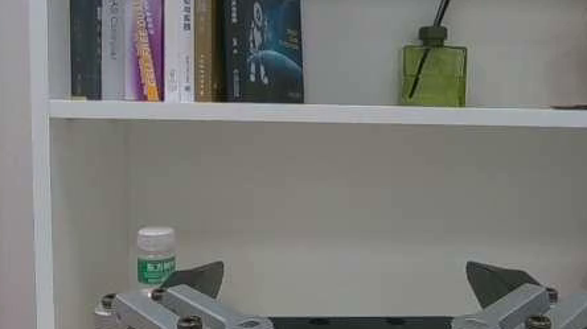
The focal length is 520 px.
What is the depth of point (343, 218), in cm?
78.3
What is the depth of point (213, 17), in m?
0.565
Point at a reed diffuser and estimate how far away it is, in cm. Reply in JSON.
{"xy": [432, 65], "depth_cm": 73.3}
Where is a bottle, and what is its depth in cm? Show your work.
Pixel: (156, 241)
Opposite edges: (136, 258), (173, 258)
Apparent span = 173 - 136 = 37 px
True span: about 3.9 cm
Distance = focal length * true span / apparent span = 520 * 3.9 / 37 = 54.8 cm
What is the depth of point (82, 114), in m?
0.527
